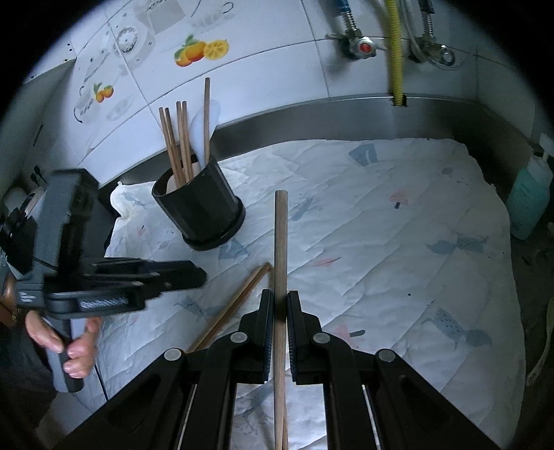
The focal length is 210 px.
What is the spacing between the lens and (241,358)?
0.220 ft

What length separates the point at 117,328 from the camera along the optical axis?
0.838 feet

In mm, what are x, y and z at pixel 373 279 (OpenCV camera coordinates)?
(101, 44, 206)

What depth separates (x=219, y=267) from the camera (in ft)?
0.919

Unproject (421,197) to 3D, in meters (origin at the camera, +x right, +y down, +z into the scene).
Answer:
(0.202, -0.058, 0.245)

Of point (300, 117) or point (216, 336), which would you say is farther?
point (300, 117)

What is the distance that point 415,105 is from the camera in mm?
252

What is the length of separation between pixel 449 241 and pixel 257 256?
24.8cm

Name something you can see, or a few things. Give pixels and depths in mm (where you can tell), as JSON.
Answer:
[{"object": "single wooden chopstick", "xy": [280, 242], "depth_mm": 139}, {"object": "teal soap bottle", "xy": [529, 197]}, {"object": "black utensil holder", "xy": [198, 211], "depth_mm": 261}, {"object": "white quilted cloth", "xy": [398, 242], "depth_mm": 223}]

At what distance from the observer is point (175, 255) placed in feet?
1.054

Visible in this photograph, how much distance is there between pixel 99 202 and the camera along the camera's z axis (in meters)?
0.416

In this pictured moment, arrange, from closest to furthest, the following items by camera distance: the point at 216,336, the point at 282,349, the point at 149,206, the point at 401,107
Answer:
the point at 282,349, the point at 216,336, the point at 401,107, the point at 149,206

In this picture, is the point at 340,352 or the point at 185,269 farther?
the point at 185,269

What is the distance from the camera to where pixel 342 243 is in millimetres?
248

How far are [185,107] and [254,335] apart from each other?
36.0cm

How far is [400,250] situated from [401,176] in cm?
13.5

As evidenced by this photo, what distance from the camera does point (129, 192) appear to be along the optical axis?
0.436 meters

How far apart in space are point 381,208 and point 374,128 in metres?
0.157
